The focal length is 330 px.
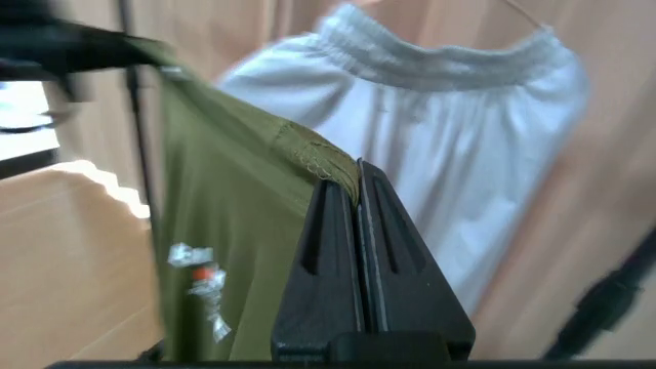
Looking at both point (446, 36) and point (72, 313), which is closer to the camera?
point (446, 36)

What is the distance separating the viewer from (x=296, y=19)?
0.626m

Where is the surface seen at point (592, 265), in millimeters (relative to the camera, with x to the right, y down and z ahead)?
(488, 145, 603)

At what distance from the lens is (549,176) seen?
0.579 metres

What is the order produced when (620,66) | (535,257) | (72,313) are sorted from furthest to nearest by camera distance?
(72,313)
(535,257)
(620,66)

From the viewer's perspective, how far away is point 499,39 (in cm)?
50.9

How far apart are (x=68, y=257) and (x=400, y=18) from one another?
129.0 cm

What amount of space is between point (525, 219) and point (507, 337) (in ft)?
1.040

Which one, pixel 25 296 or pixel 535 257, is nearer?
pixel 535 257

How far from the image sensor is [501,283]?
0.714 meters

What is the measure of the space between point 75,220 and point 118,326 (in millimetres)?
545

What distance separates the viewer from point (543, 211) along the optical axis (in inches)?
24.06

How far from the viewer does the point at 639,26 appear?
17.22 inches

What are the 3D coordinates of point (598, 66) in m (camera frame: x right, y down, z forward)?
(0.395, -0.175, 0.477)

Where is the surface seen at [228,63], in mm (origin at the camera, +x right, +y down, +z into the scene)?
(-216, -272, 728)

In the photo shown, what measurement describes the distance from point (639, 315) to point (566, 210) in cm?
24.7

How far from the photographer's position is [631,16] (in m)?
0.437

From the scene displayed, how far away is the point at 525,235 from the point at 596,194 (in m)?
0.140

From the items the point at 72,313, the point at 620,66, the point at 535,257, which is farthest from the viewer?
the point at 72,313

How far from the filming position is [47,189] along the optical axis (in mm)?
1391

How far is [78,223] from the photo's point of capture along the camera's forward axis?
4.151 ft

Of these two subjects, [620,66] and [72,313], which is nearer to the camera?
[620,66]

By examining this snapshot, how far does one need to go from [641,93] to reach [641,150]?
0.087m
